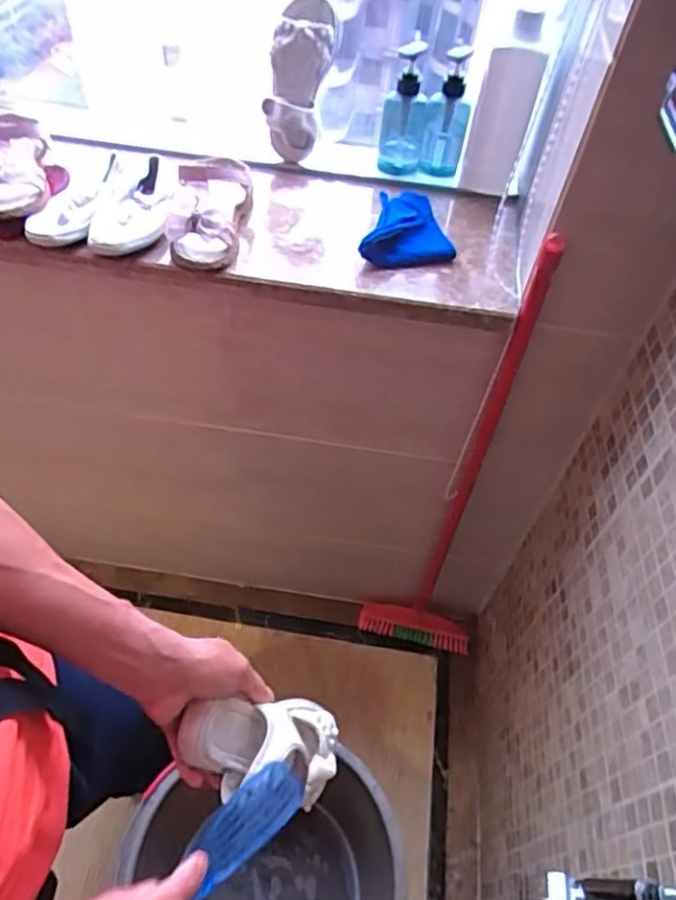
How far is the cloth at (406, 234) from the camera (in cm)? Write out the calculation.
Opposite edges: (358, 248), (455, 248)
Actual size ~ 12.8 cm
Size in the image = 455 - 358 = 97 px
Focal length ~ 620 px
Distance from the camera = focal length * actual size / size in the image = 620 * 12.8 / 97 = 81.8 cm
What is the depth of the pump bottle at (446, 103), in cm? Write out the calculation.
Opposite edges: (456, 44), (440, 177)
Actual size ~ 18.2 cm
Size in the image = sqrt((456 - 440)**2 + (177 - 44)**2) = 134 px
Distance from the camera = focal length * actual size / size in the image = 620 * 18.2 / 134 = 84.2 cm
